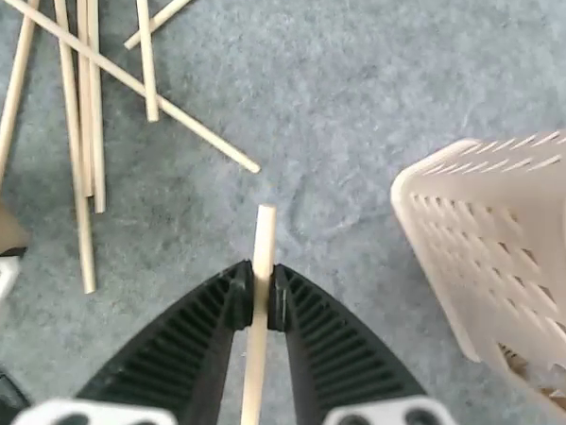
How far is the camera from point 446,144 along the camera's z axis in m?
0.291

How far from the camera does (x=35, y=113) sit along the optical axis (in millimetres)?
261

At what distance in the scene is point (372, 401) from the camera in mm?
81

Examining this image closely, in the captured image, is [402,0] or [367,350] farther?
[402,0]

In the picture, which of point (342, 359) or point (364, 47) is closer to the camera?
point (342, 359)

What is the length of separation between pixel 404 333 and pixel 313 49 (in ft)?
0.657

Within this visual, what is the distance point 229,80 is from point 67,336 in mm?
192

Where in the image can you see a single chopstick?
[263,241]

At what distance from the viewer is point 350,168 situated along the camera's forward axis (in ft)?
0.933

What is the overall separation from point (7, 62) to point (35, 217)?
9.5 centimetres

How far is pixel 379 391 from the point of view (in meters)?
0.084

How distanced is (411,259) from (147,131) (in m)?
0.192

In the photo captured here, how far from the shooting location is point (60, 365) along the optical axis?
27.4 cm

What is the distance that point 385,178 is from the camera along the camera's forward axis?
0.287 m

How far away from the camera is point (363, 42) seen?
28.0 cm

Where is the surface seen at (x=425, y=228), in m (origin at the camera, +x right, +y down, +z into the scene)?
(0.086, 0.009, 0.261)

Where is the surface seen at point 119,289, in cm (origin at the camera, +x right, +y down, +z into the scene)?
(-10.4, 4.9, 27.5)

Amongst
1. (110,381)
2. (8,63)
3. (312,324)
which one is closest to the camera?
(110,381)
